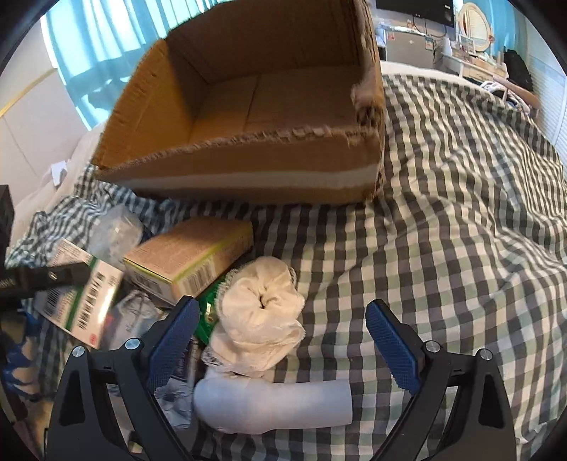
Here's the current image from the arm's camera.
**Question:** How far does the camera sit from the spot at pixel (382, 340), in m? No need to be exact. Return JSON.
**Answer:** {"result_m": 0.08}

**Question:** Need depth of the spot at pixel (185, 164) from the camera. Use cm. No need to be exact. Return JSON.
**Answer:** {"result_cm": 13}

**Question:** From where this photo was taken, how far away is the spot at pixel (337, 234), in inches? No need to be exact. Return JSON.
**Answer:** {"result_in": 8}

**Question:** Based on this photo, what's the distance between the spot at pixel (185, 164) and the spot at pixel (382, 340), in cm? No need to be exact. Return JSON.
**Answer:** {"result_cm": 15}

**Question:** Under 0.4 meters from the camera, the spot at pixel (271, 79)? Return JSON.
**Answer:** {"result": true}

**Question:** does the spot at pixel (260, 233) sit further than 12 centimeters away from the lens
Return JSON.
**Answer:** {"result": true}

